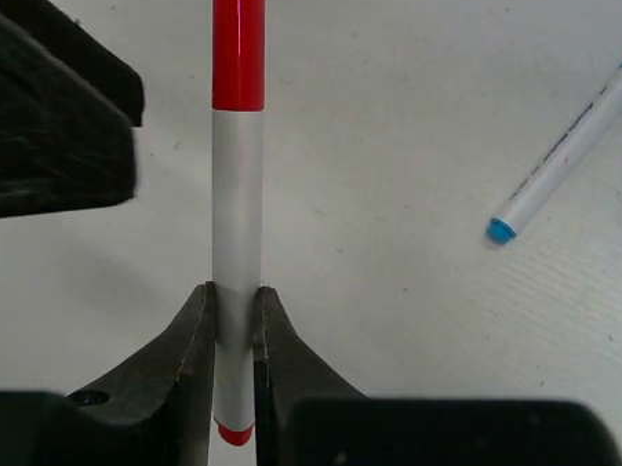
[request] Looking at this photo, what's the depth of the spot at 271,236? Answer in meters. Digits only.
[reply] 0.296
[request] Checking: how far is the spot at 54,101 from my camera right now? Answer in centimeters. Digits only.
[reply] 7.1
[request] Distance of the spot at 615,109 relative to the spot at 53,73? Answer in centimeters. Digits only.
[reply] 24.5
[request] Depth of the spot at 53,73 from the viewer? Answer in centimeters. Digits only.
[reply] 7.0
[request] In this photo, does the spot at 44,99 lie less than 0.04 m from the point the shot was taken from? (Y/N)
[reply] N
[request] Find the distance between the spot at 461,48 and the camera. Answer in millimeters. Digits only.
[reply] 282
